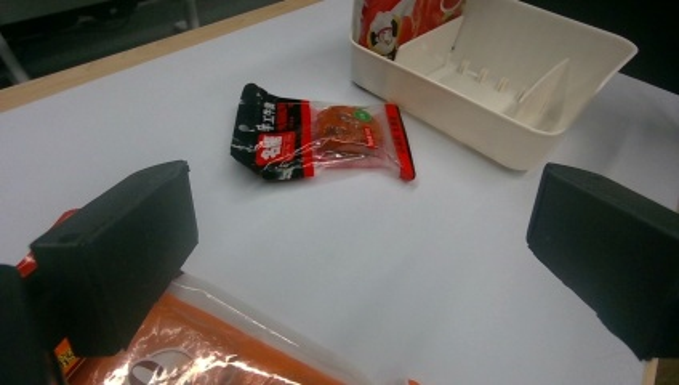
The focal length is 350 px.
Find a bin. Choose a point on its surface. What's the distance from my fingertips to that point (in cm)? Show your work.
Where the fingertips would meet: pixel (354, 177), depth ≈ 10.8 cm
Bin: pixel (511, 151), depth ≈ 29.5 cm
Ahead = object depth − fingertip depth = 29.5 − 10.8 = 18.7 cm
Right of the fingertips ≈ 14.2 cm
Down from the fingertips ≈ -3.1 cm
Distance = √(ahead² + right² + down²) = √(18.7² + 14.2² + (-3.1)²) = 23.7 cm
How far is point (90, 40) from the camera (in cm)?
166.6
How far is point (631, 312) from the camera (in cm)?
6.4
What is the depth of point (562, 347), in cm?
21.3
